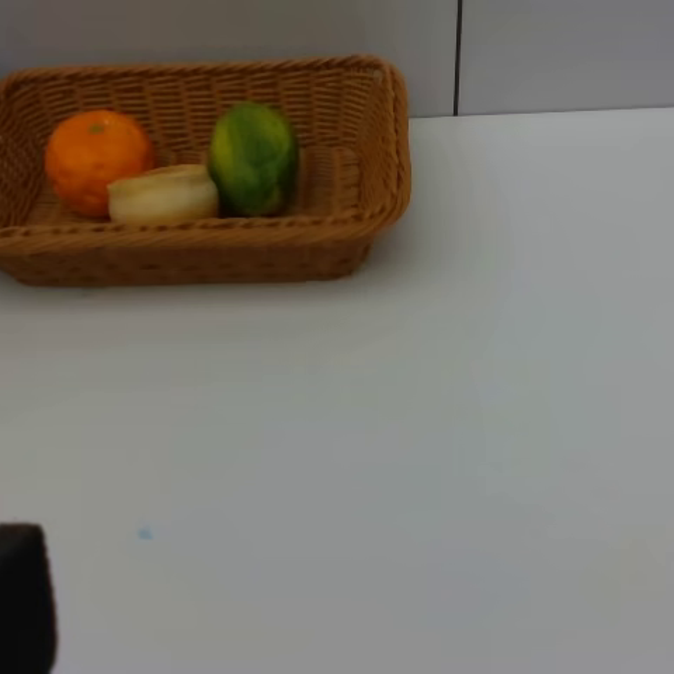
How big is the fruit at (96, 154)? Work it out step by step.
True size ~ 7.1 cm
Endpoints: (58, 193), (131, 120)
Size in the image = sqrt((131 - 58)**2 + (193 - 120)**2) = 103 px
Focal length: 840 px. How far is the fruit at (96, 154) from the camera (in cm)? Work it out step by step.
Distance from the camera = focal length * true size / size in the image = 840 * 7.1 / 103 = 57.9 cm
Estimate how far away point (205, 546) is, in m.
0.425
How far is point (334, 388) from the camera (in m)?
0.495
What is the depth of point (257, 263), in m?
0.539
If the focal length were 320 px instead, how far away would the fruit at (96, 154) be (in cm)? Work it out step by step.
Distance from the camera = focal length * true size / size in the image = 320 * 7.1 / 103 = 22.1 cm
